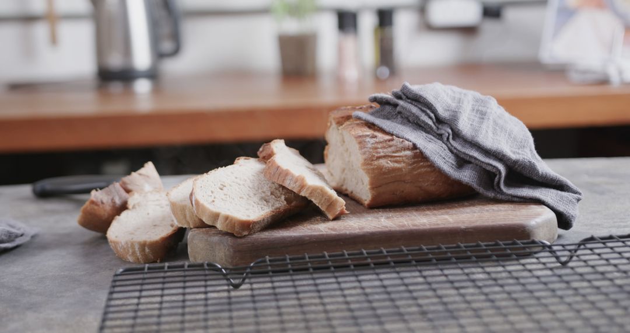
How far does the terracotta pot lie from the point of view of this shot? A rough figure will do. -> approx. 79 inches
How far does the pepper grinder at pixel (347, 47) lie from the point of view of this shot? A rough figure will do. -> approx. 75 inches
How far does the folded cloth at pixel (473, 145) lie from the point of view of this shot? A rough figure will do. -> approx. 41 inches
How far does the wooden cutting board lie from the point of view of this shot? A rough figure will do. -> approx. 38 inches
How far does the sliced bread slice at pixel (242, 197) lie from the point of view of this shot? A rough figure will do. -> approx. 39 inches
